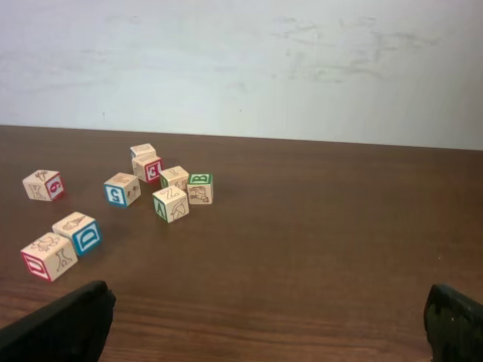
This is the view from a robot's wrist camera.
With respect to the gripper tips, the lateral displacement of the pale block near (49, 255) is 7.9 in to the left.
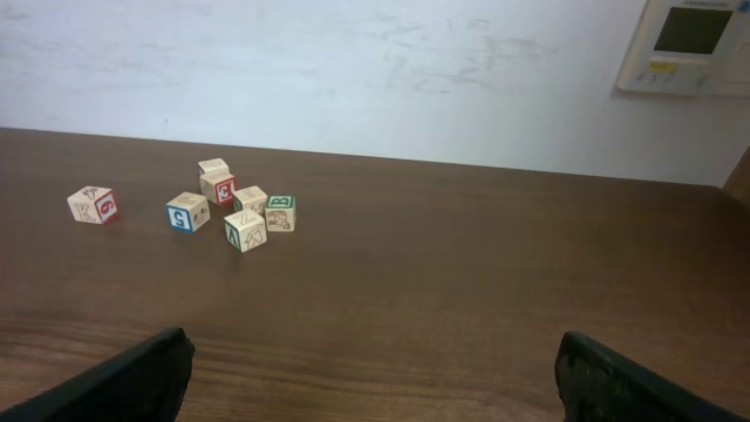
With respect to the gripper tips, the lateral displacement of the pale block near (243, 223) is 5.2 in to the left.
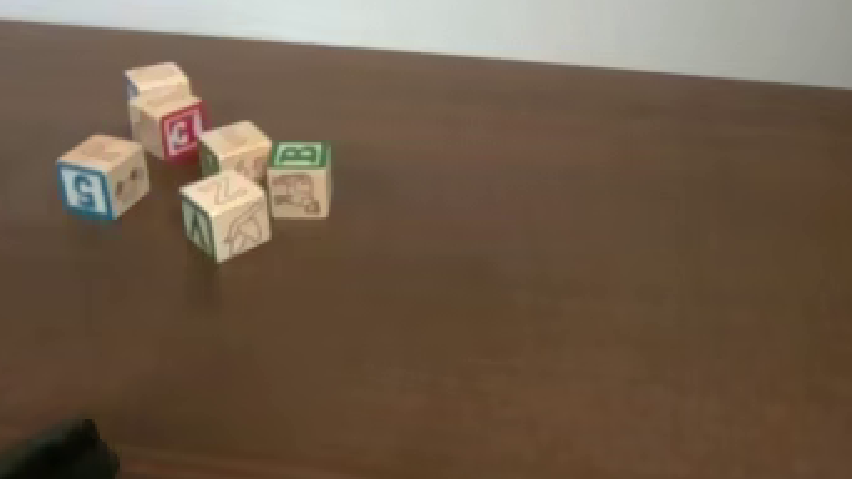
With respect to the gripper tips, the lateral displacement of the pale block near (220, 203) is 5.1 in to the left.
